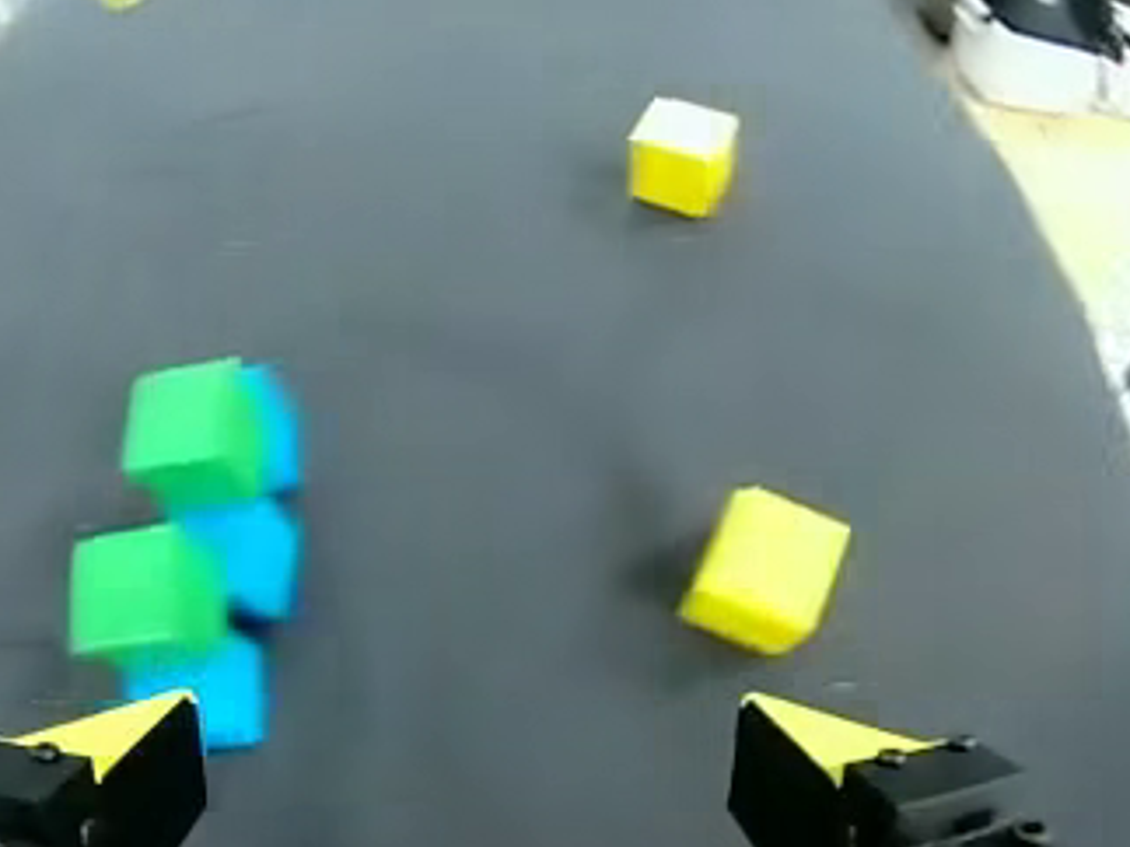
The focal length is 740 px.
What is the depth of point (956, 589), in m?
0.186
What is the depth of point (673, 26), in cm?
32.8
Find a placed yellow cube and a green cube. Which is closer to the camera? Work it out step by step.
Placed yellow cube: at (683, 141), depth ≈ 24.2 cm
Green cube: at (194, 453), depth ≈ 18.0 cm
Compare the depths: 18.0 < 24.2
Closer: green cube
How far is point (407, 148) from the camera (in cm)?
30.8
